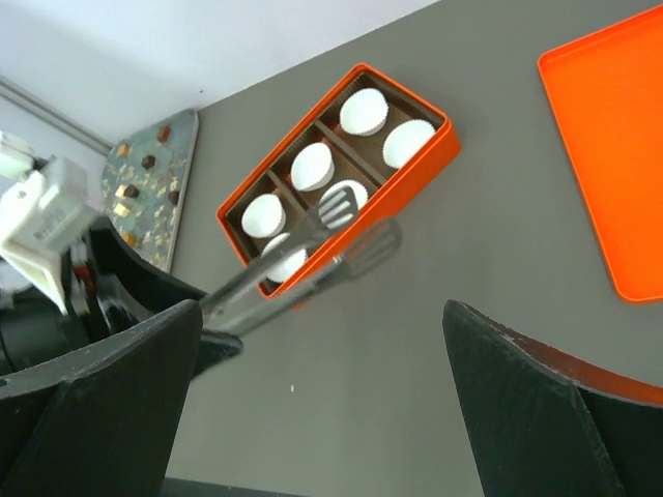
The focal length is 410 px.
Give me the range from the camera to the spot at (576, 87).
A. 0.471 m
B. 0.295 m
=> A.
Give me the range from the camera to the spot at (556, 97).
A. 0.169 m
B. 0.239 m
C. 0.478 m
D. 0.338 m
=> C.
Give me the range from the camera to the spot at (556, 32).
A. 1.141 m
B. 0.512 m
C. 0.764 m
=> B.
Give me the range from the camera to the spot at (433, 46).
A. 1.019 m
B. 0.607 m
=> B.
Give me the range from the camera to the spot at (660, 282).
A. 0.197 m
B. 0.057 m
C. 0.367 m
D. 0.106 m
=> C.
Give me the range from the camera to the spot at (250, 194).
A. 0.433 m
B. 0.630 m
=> B.
